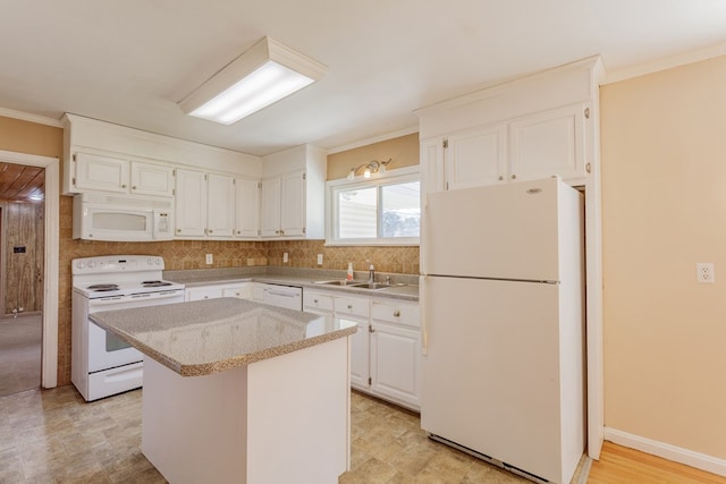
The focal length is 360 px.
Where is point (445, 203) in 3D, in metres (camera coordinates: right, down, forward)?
(0.52, -0.25, 2.27)

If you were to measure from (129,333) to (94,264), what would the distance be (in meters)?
2.48

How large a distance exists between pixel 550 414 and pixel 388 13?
7.21 ft

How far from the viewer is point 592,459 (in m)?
2.15

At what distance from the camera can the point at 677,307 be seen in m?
2.13

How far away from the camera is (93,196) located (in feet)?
10.4

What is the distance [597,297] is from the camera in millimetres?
2186

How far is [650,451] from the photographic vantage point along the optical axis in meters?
2.19

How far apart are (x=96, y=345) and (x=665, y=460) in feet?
13.4

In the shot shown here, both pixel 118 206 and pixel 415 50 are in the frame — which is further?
pixel 118 206

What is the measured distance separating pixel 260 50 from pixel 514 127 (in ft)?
5.49

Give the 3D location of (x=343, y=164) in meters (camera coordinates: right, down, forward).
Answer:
(-0.22, -0.87, 4.01)

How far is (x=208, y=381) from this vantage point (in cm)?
148

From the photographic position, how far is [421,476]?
1.99 meters

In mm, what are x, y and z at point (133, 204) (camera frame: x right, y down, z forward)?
(-2199, -358, 3400)

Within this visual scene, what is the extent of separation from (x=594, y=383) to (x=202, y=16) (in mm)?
3019

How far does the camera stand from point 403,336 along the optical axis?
273 centimetres

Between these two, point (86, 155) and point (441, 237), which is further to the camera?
point (86, 155)

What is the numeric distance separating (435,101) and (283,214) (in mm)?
2239

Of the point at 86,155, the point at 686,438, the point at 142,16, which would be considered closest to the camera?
the point at 142,16

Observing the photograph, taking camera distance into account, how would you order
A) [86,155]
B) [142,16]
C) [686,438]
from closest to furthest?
[142,16]
[686,438]
[86,155]

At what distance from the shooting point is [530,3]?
1655 millimetres

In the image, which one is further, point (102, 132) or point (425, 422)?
point (102, 132)
